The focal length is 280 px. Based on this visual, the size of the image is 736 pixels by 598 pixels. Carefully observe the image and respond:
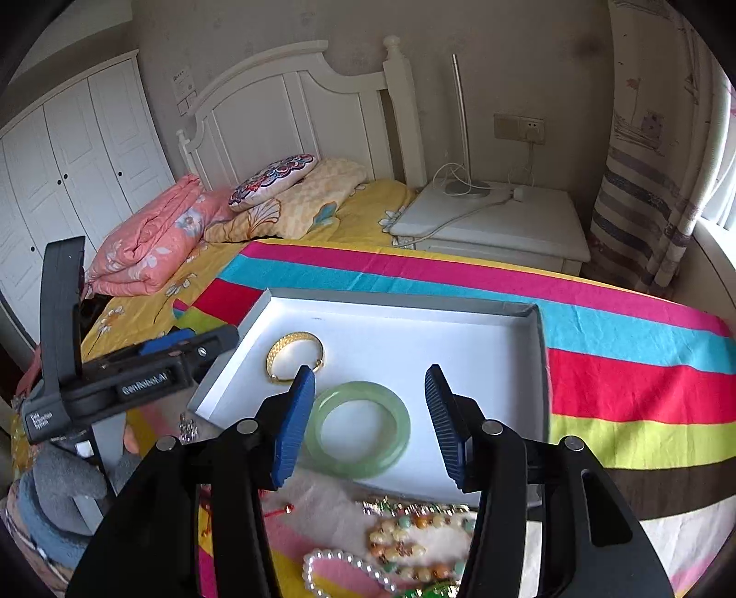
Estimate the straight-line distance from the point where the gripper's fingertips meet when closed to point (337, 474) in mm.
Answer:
93

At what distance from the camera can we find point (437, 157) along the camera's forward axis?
0.91 m

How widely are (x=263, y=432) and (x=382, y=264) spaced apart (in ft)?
1.01

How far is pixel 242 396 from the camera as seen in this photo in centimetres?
24.9

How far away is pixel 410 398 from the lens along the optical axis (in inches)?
8.62

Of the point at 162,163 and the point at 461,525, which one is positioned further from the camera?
the point at 162,163

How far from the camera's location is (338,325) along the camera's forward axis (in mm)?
291

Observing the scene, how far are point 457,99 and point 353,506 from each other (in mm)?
965

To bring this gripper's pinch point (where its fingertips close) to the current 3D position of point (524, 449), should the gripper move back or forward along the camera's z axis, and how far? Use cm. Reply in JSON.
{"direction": "back", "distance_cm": 6.8}

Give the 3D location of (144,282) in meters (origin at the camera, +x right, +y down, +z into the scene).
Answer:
(-0.852, -0.082, 0.818)

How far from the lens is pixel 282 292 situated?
1.049 ft

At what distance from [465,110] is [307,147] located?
679 mm

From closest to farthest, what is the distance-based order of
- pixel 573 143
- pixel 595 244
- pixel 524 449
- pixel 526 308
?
1. pixel 524 449
2. pixel 526 308
3. pixel 595 244
4. pixel 573 143

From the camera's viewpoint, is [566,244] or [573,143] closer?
[566,244]

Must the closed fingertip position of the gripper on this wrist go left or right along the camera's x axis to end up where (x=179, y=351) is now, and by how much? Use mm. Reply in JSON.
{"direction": "left", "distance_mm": 110}

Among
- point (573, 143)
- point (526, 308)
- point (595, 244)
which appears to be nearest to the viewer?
point (526, 308)

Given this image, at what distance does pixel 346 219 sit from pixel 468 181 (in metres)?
0.43

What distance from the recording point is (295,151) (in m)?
1.11

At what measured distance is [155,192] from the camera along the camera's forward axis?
63.54 inches

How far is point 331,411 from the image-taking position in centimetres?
22.3

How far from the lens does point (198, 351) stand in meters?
0.15

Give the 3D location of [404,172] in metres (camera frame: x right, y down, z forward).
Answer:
(0.130, -0.491, 0.972)

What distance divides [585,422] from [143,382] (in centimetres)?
30.3

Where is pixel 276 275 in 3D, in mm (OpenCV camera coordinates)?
(-137, -42, 400)

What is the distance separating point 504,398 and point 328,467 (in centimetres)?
14.4

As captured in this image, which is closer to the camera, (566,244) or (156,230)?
(566,244)

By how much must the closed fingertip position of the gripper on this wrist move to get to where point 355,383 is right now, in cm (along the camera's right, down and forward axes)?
(-1.2, 2.8, 9.3)
